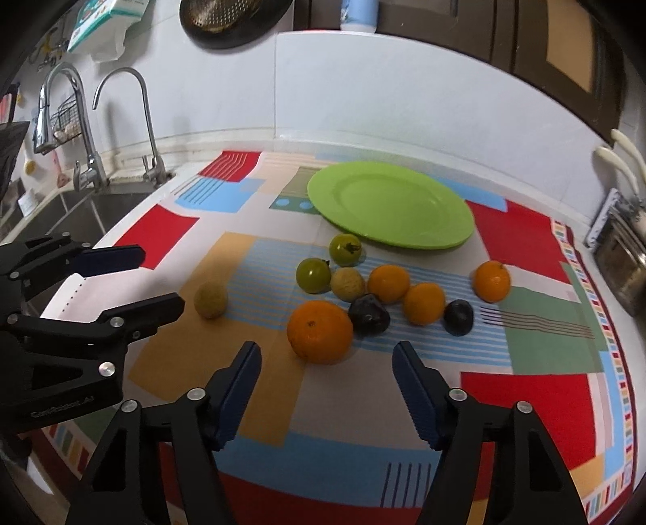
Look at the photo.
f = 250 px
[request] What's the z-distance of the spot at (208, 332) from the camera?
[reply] 6.7 inches
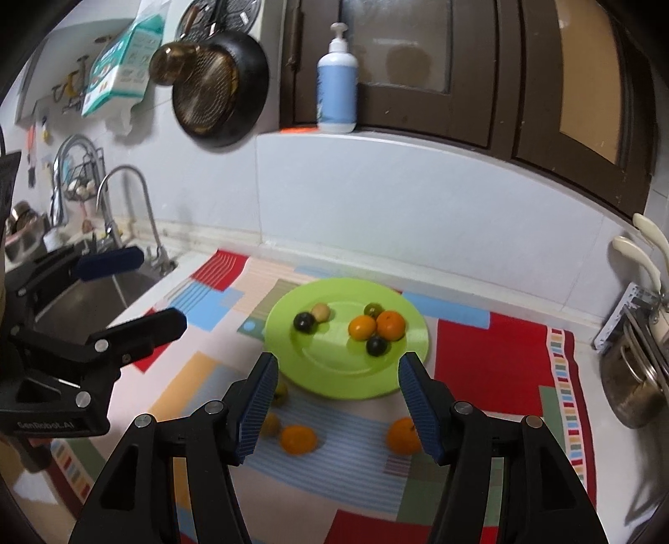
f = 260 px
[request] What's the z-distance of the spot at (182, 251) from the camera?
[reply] 20.8 inches
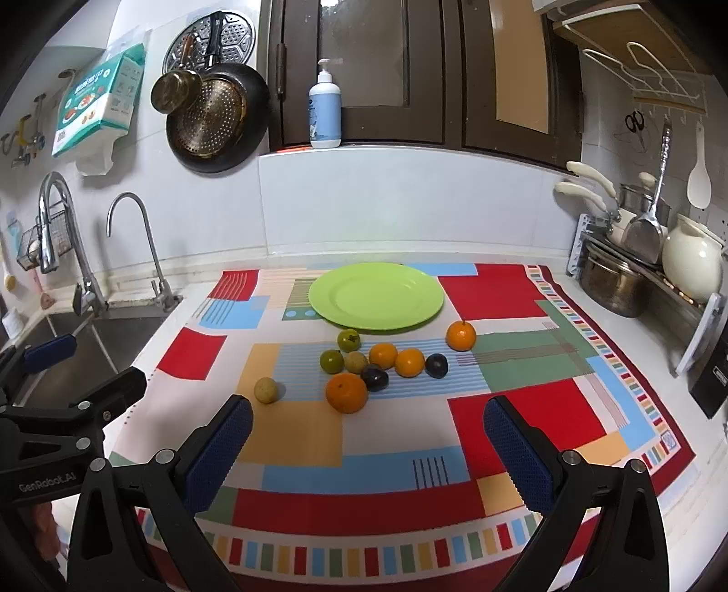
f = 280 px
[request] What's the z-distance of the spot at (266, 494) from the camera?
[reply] 7.6 inches
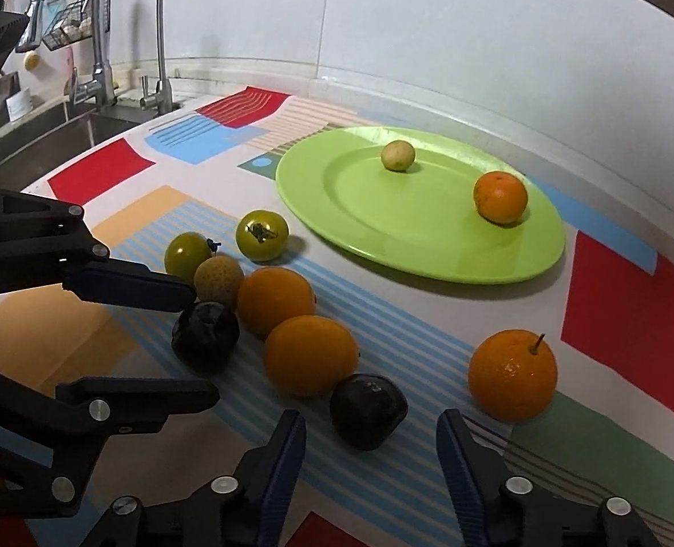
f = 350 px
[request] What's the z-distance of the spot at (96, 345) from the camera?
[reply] 5.8 inches
